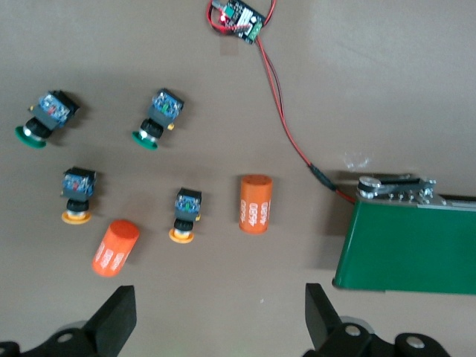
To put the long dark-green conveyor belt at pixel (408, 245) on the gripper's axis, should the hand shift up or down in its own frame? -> Go down.
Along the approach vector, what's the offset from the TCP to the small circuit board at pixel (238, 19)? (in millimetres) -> 203 millimetres forward.
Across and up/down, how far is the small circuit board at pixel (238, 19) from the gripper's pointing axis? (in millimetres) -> Go 8 millimetres right and 241 millimetres up.
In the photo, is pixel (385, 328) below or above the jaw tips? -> Pixel (385, 328) appears below the jaw tips in the photo.
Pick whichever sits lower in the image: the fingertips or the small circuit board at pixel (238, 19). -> In the image, the fingertips appear lower than the small circuit board at pixel (238, 19).
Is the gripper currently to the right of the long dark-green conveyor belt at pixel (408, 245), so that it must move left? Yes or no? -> no
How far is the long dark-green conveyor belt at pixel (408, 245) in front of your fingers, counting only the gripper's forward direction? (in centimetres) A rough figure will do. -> That'd be 25 centimetres.
